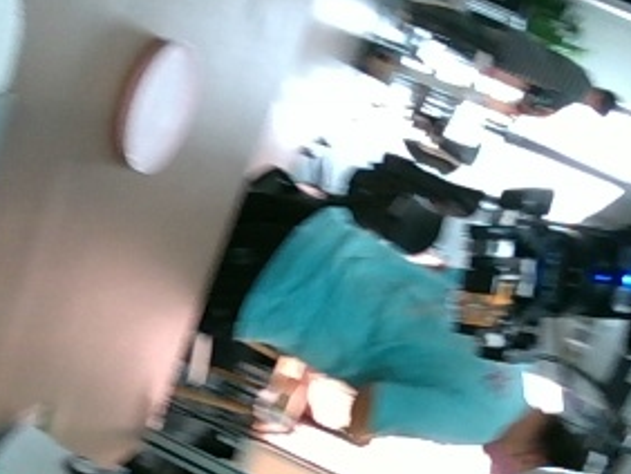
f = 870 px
the spot at column 57, row 211 distance from viewpoint = 1.07 m.
larger camera distance the spot at column 79, row 61 or the spot at column 186, row 79 = The spot at column 186, row 79.
distance from camera to the spot at column 168, row 461 = 1.84 m.
camera-nearest of the spot at column 50, row 247 and the spot at column 309, row 14 = The spot at column 50, row 247.
range to the spot at column 92, row 446 = 1.56 m.
3D dist the spot at column 168, row 461 to the spot at column 79, row 61 = 1.09 m.
